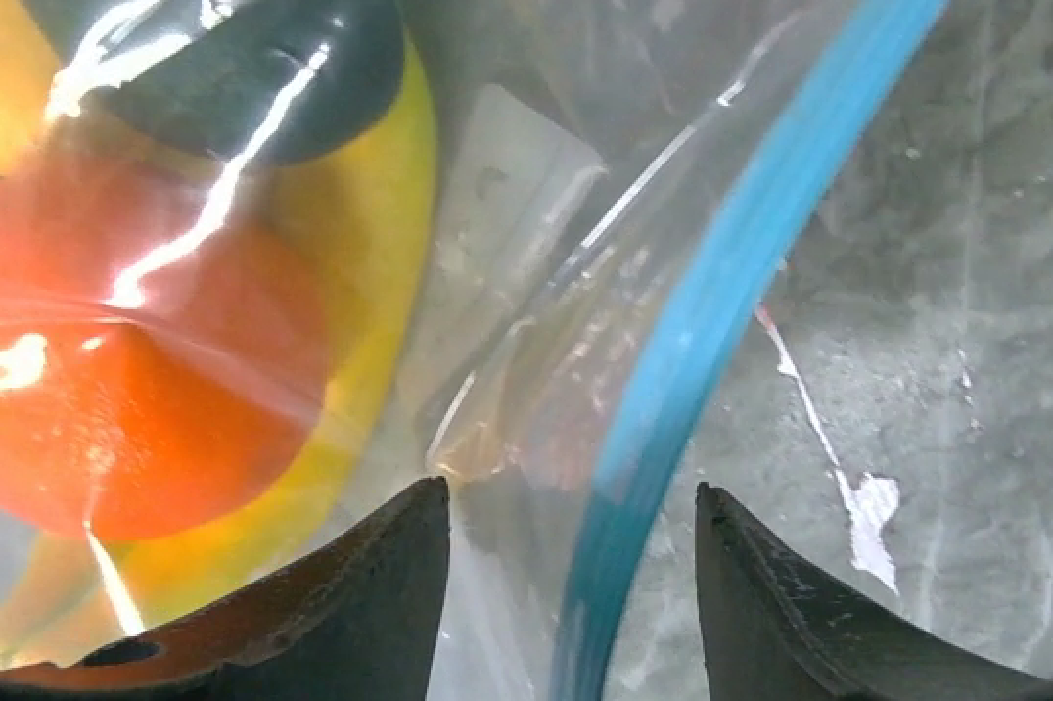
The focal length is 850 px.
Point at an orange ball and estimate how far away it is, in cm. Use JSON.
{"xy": [114, 322], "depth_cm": 14.8}
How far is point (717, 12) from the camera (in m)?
0.178
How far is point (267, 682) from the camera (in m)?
0.069
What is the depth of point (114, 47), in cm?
15.5
